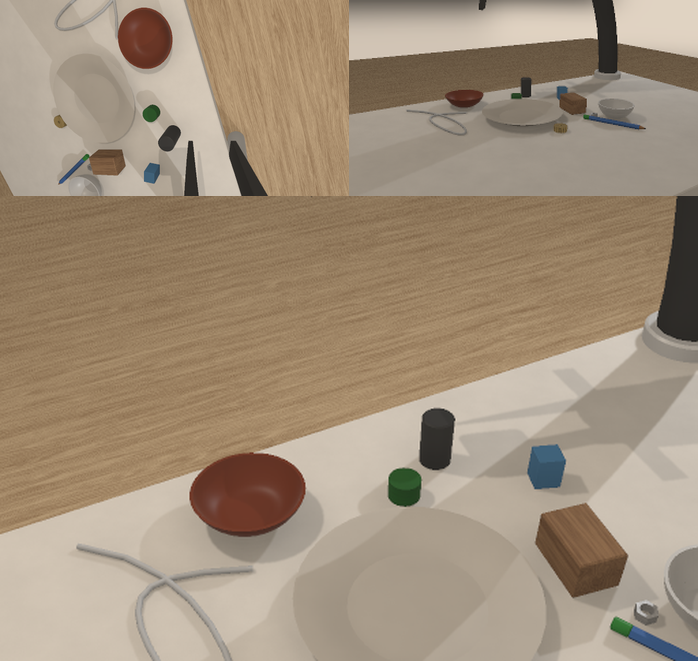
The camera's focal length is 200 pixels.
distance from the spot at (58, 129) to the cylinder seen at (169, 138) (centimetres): 30.3
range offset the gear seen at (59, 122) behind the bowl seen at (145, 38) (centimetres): 10.3
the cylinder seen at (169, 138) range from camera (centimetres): 35.1
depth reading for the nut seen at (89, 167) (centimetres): 48.5
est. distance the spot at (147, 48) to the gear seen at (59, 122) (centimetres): 28.1
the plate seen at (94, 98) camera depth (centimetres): 42.9
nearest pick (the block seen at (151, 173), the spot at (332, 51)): block seen at (151, 173)
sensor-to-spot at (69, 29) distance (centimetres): 40.1
